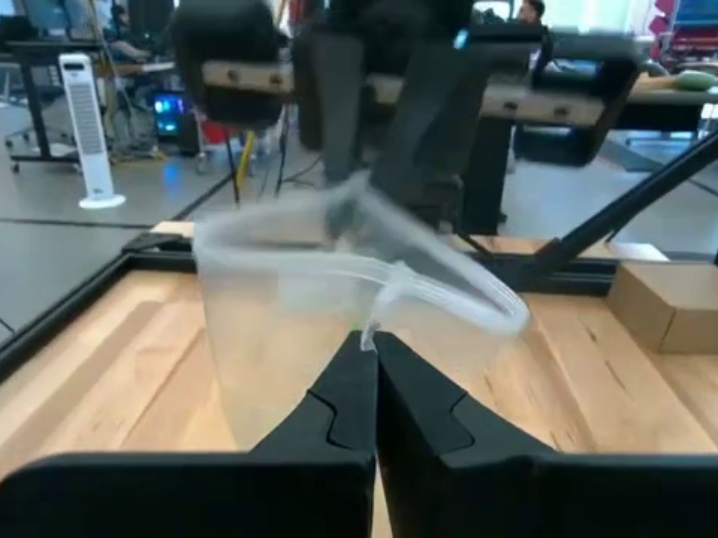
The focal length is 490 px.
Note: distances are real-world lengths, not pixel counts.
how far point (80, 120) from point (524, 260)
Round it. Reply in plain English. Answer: The distance separating point (80, 120) and point (524, 260) is roughly 328 cm.
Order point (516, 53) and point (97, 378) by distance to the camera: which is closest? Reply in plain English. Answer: Between point (516, 53) and point (97, 378), the lens is nearest to point (516, 53).
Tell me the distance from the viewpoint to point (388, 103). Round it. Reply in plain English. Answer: The distance between the camera and point (388, 103) comes out to 21 cm.
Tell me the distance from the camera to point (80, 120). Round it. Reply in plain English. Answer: The distance between the lens and point (80, 120) is 302 cm.
